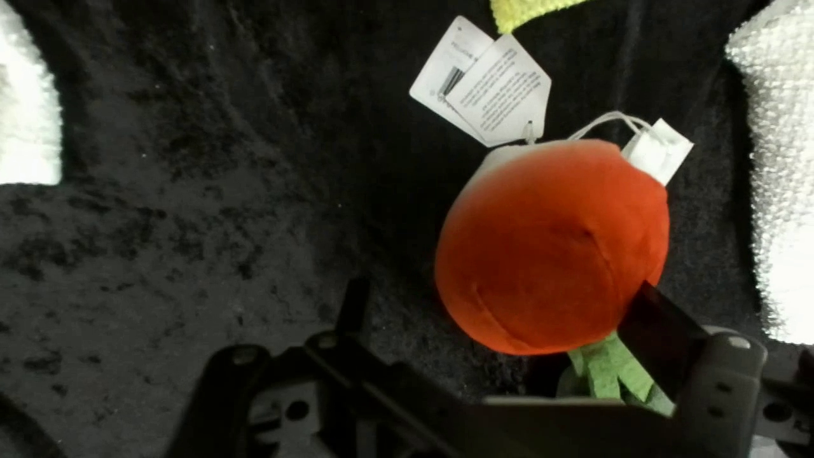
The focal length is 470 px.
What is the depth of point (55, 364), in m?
0.21
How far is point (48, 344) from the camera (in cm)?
20.1
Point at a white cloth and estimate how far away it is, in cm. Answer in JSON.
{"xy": [770, 48], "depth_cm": 16.3}
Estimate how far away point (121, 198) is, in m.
0.18
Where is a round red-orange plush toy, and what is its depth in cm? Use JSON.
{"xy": [552, 243], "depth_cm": 13.2}
